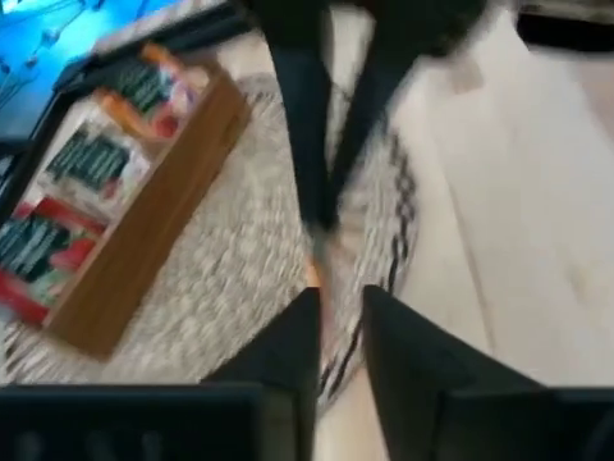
(1) Roughly how much farther back than the spot at pixel (59, 217) is the spot at pixel (46, 73)?
Solution: 113.0 inches.
(2) I'm trying to figure out how much farther back the spot at pixel (26, 187) is than the spot at pixel (299, 368). Any idea?
Solution: 16.0 inches.
(3) the depth at the spot at pixel (376, 373)?
Solution: 3.5 inches.
(4) What depth does the camera see the spot at pixel (307, 200) at?
Solution: 5.1 inches.
(5) Can you tell if the spot at pixel (42, 151) is more than 10 inches away from the camera?
Solution: Yes.
